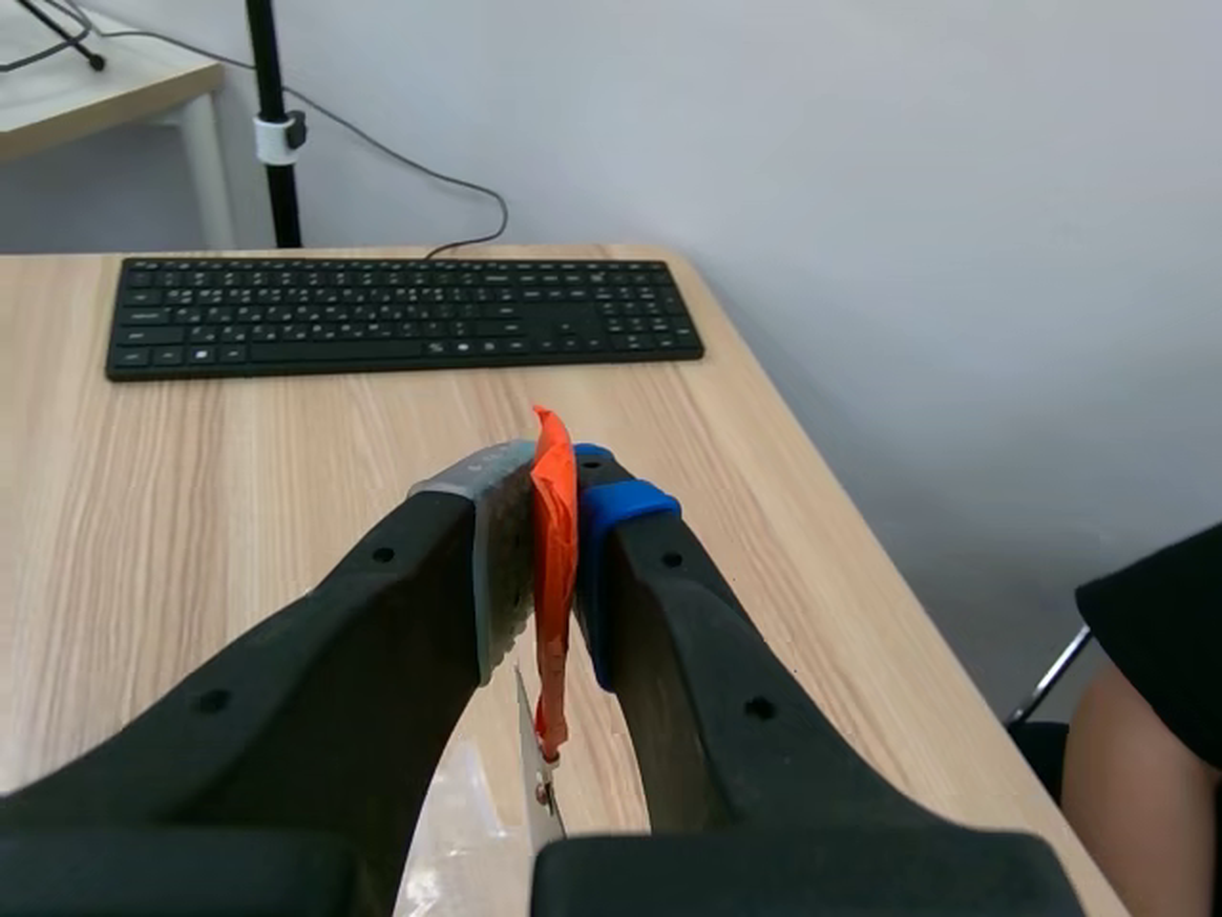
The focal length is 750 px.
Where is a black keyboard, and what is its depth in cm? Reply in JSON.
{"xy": [197, 316], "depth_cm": 49.7}
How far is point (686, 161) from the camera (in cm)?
64.6
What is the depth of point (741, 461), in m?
0.531
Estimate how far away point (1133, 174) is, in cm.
52.6
